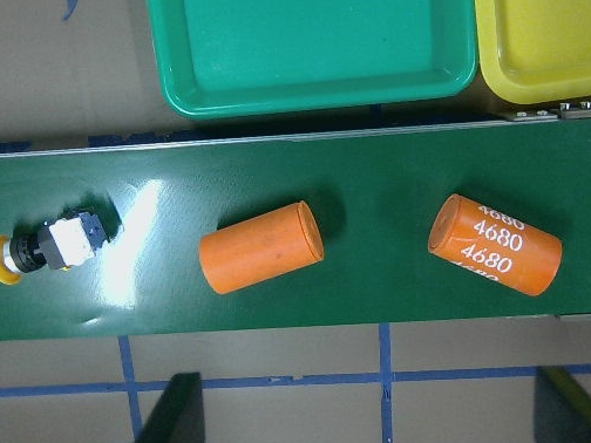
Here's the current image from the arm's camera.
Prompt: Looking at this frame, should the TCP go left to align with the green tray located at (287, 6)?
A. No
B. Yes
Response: B.

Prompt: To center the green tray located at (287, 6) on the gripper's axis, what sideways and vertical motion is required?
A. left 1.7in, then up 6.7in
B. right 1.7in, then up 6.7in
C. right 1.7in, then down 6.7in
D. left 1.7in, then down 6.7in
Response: A.

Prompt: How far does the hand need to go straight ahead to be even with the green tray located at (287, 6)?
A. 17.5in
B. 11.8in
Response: B.

